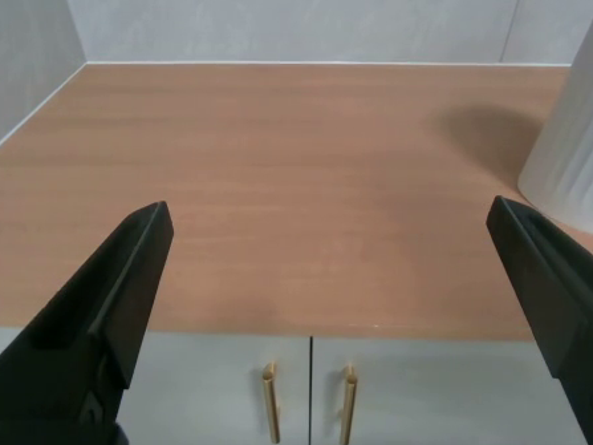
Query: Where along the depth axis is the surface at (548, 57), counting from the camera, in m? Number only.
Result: 0.798
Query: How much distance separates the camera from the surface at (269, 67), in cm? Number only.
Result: 82.2
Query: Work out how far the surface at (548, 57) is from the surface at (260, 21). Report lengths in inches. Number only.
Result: 20.8
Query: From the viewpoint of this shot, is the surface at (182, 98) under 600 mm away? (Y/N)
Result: N
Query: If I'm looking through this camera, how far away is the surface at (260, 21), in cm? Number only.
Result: 77.9
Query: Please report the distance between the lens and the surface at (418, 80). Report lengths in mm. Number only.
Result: 765
